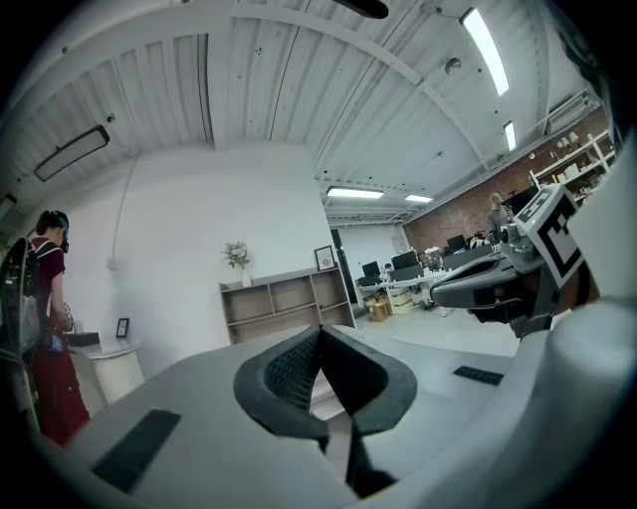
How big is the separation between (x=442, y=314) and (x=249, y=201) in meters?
3.435

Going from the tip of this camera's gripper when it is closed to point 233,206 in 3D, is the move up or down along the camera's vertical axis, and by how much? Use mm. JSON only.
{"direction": "up", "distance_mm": 456}

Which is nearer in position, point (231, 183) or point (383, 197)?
point (231, 183)

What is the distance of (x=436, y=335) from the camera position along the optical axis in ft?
5.486

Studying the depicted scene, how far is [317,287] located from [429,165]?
3.684 m

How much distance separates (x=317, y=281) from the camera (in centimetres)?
124.4

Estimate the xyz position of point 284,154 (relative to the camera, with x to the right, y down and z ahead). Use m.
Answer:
(-0.407, -1.138, 1.521)

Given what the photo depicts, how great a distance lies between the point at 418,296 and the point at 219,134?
4.949 m

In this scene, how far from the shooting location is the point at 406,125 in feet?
5.347

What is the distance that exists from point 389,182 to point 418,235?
3.199 m

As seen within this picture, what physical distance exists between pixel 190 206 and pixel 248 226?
545 millimetres

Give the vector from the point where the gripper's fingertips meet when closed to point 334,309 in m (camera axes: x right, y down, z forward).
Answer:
(0.125, 0.438, 1.137)

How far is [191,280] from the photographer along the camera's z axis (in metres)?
0.887

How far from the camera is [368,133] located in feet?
5.756

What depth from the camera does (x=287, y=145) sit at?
158.3 cm

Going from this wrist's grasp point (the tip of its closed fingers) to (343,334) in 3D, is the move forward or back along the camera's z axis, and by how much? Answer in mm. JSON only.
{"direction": "back", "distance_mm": 22}

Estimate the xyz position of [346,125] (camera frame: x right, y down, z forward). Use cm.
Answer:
(34.9, -163.5, 156.2)

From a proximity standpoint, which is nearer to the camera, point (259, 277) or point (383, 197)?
point (259, 277)

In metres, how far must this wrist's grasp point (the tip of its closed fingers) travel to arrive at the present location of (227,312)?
1.059

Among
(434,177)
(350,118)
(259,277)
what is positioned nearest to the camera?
(259,277)

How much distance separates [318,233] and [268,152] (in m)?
1.091

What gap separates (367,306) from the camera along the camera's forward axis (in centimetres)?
357.2

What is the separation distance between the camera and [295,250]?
127.2cm

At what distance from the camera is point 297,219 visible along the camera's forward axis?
1.357m

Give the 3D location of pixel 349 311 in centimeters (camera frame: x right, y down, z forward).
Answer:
(24.8, 48.2, 117.0)

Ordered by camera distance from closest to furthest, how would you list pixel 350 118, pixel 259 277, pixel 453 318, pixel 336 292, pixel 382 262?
pixel 259 277 → pixel 336 292 → pixel 350 118 → pixel 453 318 → pixel 382 262

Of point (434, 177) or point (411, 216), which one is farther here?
point (411, 216)
